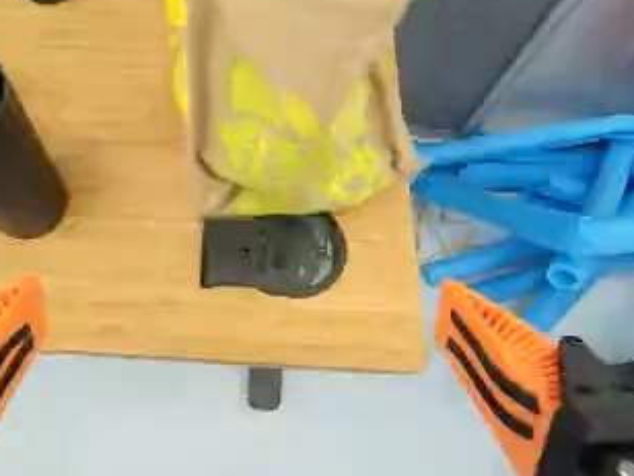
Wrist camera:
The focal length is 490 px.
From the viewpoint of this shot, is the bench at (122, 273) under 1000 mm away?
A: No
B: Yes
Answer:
B
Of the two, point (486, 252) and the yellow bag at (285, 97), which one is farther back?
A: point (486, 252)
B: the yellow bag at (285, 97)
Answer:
A
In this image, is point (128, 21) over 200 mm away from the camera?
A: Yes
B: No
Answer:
A
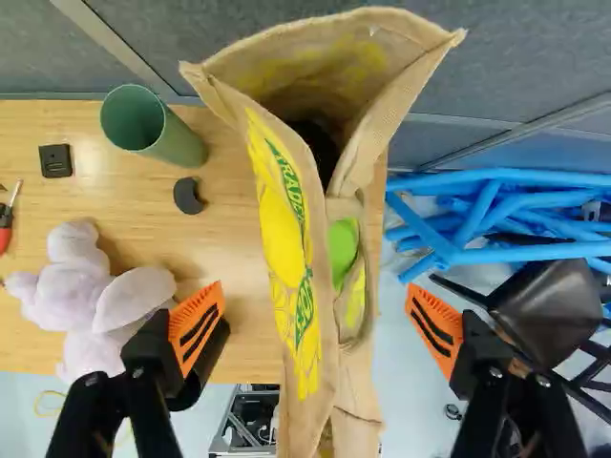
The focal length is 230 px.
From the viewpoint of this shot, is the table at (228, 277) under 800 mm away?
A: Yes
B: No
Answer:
A
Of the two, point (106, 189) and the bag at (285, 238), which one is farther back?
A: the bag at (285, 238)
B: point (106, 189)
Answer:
B
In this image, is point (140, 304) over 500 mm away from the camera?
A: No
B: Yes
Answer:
A
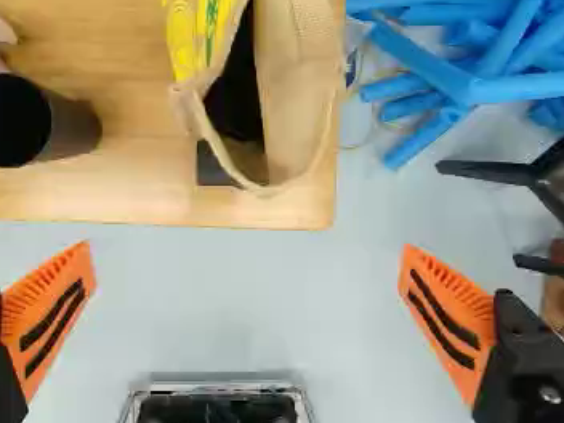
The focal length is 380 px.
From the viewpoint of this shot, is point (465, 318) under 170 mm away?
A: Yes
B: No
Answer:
A
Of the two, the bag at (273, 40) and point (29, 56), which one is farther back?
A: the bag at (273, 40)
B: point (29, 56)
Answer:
B
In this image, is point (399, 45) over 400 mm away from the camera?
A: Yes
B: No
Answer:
A
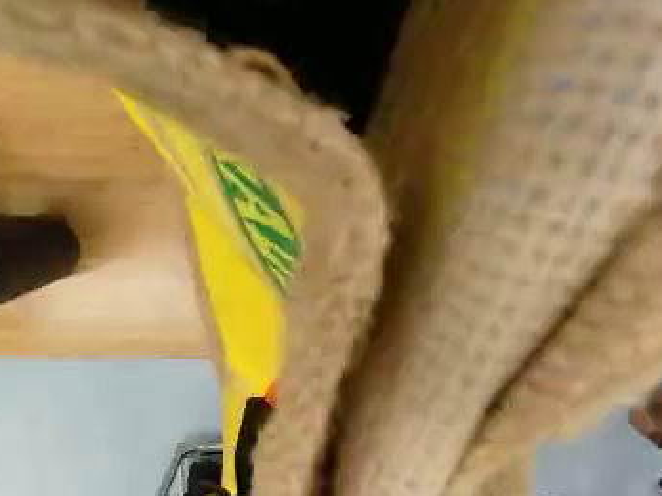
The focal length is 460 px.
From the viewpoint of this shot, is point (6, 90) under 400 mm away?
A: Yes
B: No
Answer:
B
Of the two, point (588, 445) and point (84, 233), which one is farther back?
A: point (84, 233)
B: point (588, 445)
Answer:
B
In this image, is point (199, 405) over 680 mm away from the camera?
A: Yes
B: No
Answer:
A
